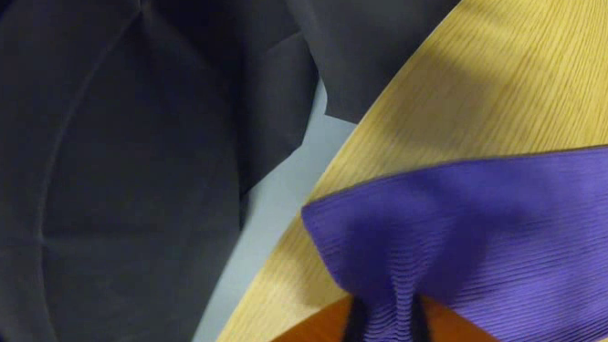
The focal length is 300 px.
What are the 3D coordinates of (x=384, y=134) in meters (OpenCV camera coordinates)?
(0.039, -0.021, 0.139)

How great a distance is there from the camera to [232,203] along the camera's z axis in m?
0.663

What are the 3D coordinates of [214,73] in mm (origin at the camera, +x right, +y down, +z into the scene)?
(-177, -204, 507)

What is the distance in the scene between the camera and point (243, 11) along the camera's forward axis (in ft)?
1.607

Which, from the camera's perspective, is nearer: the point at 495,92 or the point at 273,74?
the point at 495,92

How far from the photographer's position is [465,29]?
13.7 centimetres

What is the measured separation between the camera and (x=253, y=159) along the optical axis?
2.398 ft

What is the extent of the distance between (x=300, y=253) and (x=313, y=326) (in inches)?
1.74

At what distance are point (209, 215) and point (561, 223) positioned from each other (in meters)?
0.589

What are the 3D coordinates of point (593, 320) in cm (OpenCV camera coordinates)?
(16.0, 10.1, 8.2)

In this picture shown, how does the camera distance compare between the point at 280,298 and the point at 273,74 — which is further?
the point at 273,74

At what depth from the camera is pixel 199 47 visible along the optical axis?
0.445 m

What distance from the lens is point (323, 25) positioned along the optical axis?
54.0cm

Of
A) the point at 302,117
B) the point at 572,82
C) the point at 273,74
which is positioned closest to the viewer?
the point at 572,82

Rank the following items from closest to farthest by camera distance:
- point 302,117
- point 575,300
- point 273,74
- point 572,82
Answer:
point 575,300 < point 572,82 < point 273,74 < point 302,117

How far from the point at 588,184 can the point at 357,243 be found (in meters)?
0.137

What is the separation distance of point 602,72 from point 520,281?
0.566 ft

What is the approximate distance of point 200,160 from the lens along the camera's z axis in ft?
1.711

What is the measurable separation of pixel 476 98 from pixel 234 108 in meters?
0.545

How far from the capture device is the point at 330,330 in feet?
0.329

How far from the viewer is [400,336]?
11.5 cm

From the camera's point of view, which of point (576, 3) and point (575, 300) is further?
point (576, 3)

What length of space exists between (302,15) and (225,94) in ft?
0.775
